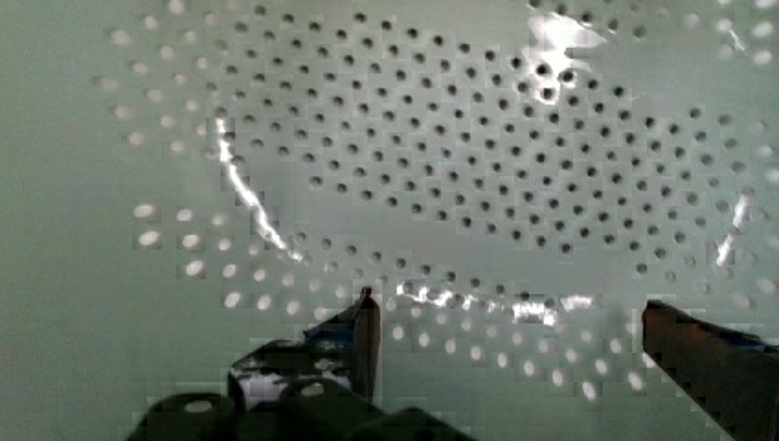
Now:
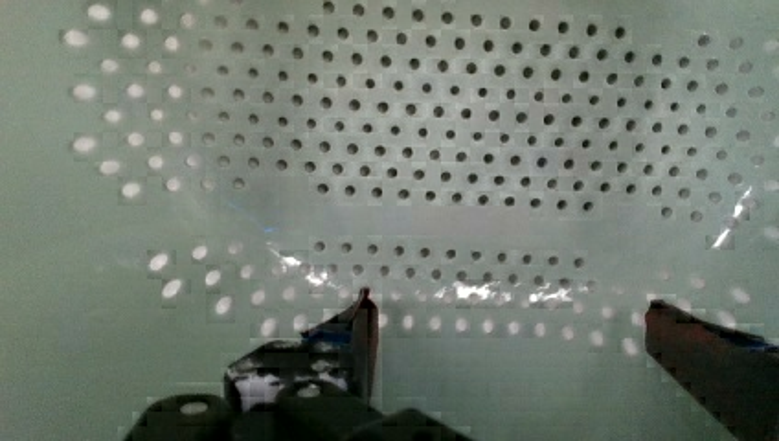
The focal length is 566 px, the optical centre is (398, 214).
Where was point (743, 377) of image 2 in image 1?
on the gripper
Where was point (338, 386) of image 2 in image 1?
on the gripper
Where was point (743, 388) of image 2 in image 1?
on the gripper
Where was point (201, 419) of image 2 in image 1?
on the gripper
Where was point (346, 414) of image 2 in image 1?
on the gripper
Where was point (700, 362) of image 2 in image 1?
on the gripper
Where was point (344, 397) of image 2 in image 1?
on the gripper
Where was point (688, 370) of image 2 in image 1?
on the gripper
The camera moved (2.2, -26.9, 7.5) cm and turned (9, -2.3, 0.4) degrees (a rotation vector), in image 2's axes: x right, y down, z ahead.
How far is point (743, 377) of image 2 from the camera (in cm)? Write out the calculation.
Match in image 1: it moves with the camera, so can't triangulate
Depth by eye ≈ 12.6 cm
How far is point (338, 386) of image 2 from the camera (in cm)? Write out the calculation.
Match in image 1: it moves with the camera, so can't triangulate
Depth by eye ≈ 10.6 cm
